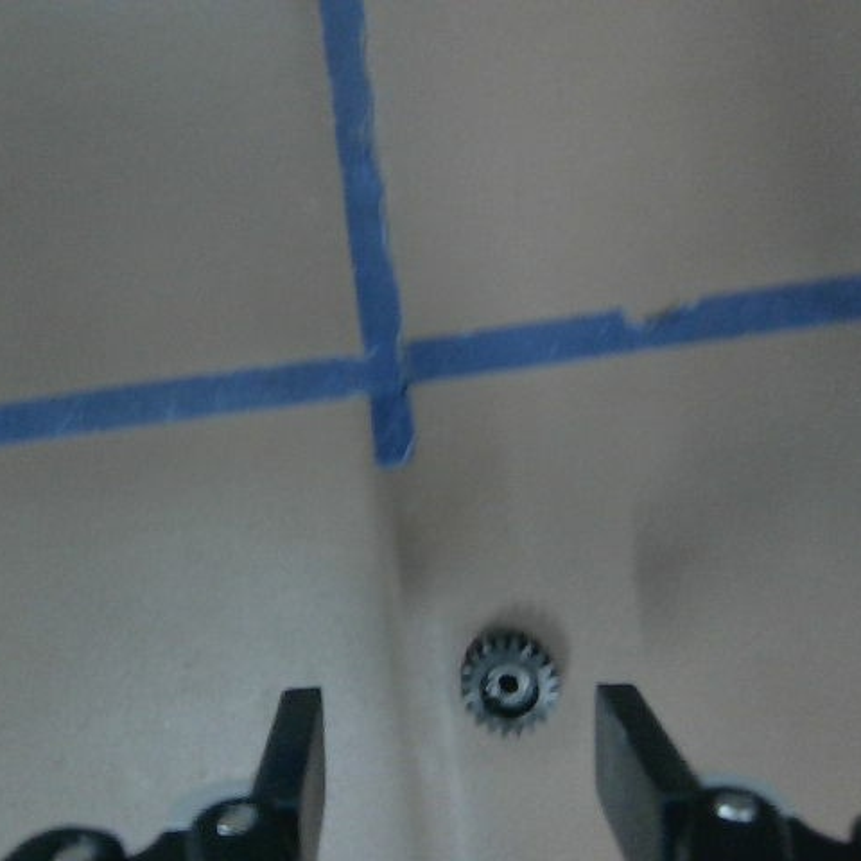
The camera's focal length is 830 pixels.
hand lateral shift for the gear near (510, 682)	Right by 1.4 centimeters
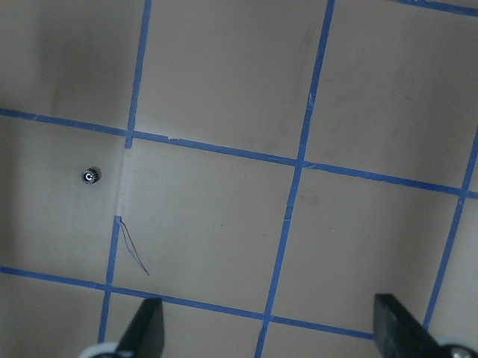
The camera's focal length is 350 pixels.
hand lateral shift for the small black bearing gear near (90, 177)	Left by 23.0 centimeters
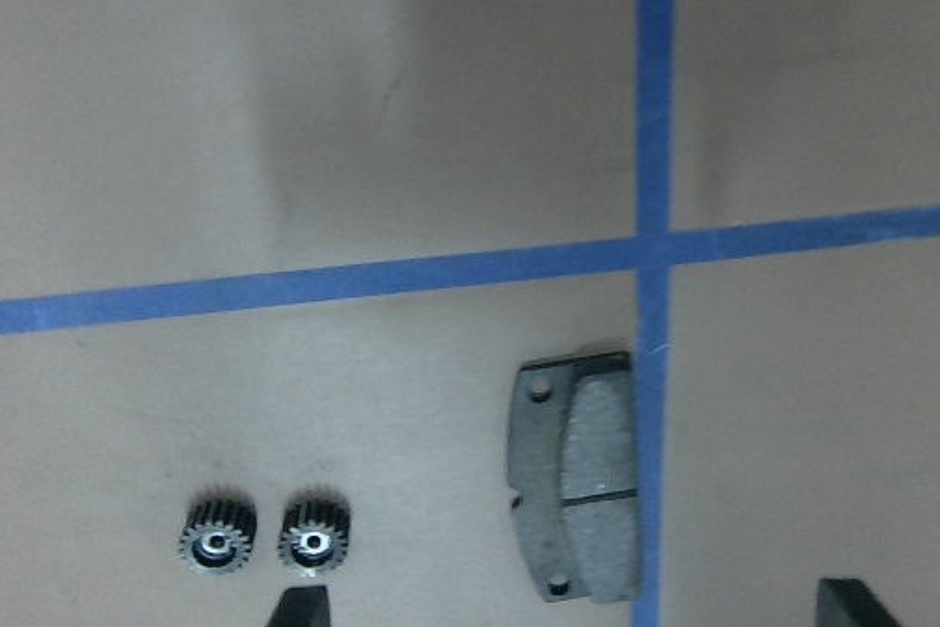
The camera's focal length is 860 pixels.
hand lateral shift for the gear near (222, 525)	Left by 9.7 centimeters
